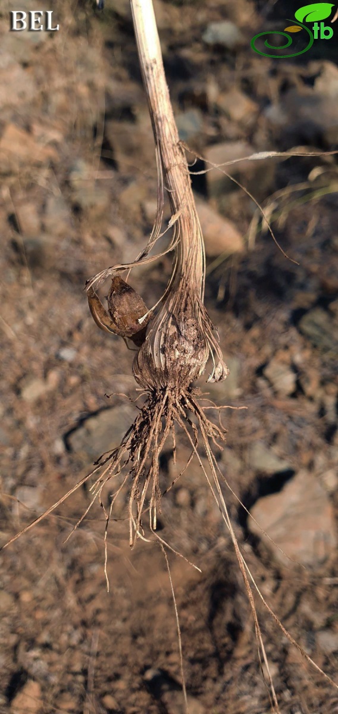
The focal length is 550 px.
What's the z-distance of the rock at (100, 431) from the camera?
=> approx. 40.6 centimeters
Determine whether the stone at (297, 522) is narrower than 8 centimeters.
=> yes
In this picture, how far from the camera is the stone at (297, 522)?
=> approx. 35.6 centimeters
